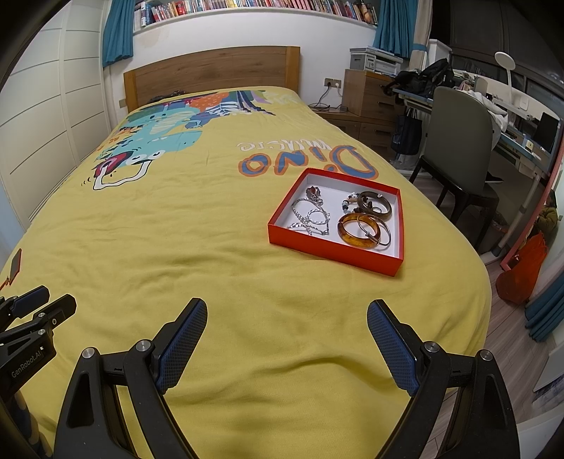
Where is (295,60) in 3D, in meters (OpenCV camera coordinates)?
(0.076, -1.540, 1.392)

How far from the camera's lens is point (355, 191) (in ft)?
1.447

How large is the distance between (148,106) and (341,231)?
1.716 meters

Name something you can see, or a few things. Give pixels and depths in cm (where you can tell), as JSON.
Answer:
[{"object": "wooden headboard", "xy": [212, 76], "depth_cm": 135.3}, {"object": "amber bangle", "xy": [359, 230]}, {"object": "grey chair", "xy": [458, 148], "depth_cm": 69.2}, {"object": "dark brown bangle", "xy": [374, 206]}, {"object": "silver chain", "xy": [310, 219]}, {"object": "shallow red box", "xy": [331, 251], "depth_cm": 30.3}]

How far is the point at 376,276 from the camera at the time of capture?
287 millimetres

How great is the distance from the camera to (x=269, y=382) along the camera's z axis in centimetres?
16.6

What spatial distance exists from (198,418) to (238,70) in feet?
6.670

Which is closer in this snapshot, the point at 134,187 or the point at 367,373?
the point at 367,373

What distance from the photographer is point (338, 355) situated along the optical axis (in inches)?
7.48

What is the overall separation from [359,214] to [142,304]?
1.256 ft

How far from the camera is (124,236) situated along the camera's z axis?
336 mm

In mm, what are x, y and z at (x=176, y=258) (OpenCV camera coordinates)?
(-170, 27, 302)

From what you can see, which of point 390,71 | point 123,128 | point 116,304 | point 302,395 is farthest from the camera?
point 390,71

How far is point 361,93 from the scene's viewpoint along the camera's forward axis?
1425 millimetres

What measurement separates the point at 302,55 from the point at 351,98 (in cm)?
60.4

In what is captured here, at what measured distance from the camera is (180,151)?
0.605m

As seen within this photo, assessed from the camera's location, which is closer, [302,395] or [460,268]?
[302,395]

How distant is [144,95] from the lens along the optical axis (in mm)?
1280
